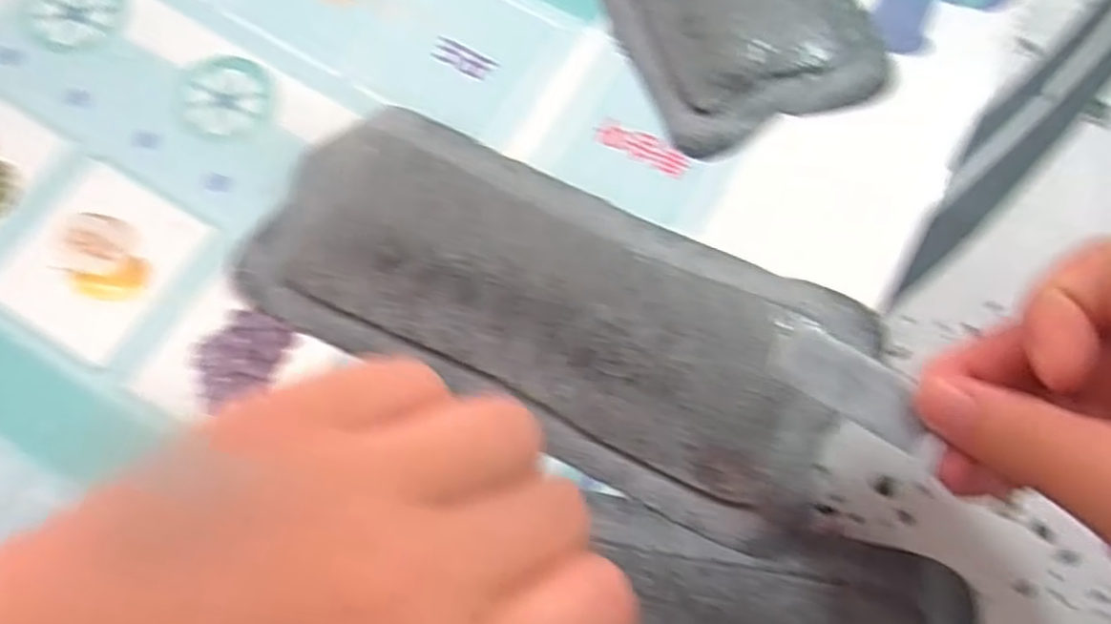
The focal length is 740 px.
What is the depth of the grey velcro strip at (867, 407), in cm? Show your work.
Edges: (777, 333), (939, 457)
Physical size ≈ 5.9 cm
Size in pixels = √((939 − 777)² + (457 − 333)²) = 204 px
Distance = focal length × physical size / size in pixels = 740 × 5.9 / 204 = 21.4 cm
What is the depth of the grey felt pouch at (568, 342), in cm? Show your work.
Edges: (283, 199), (821, 436)
Physical size ≈ 21.7 cm
Size in pixels = √((821 − 283)² + (436 − 199)²) = 588 px
Distance = focal length × physical size / size in pixels = 740 × 21.7 / 588 = 27.3 cm
